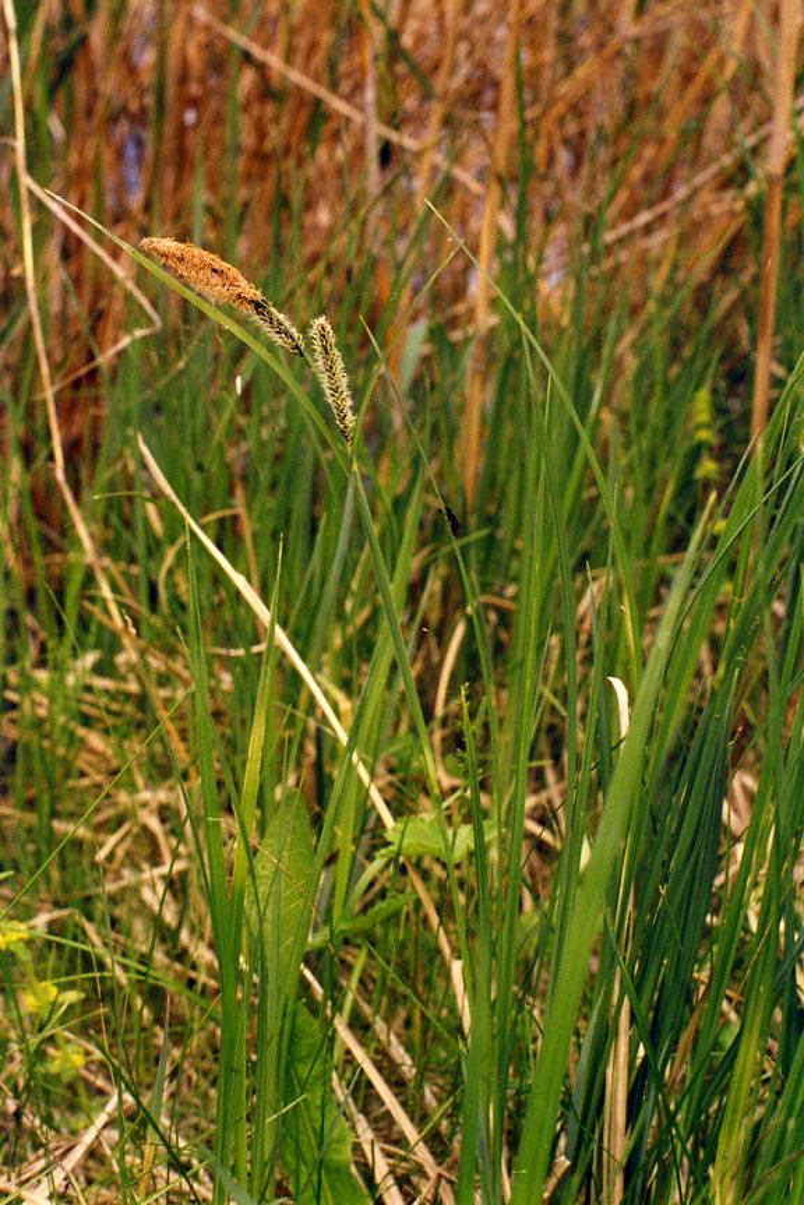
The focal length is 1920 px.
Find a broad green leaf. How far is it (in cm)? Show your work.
Location: (282, 881)
Opposite edges: (272, 966), (292, 790)
Span in pixels = sqrt((292 - 272)**2 + (966 - 790)**2) = 177 px
Real span ~ 8.0 cm
Distance from the camera = focal length * real span / span in pixels = 1920 * 8.0 / 177 = 86.8 cm
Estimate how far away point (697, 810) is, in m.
0.771
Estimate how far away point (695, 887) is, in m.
0.784
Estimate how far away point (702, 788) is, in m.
0.770
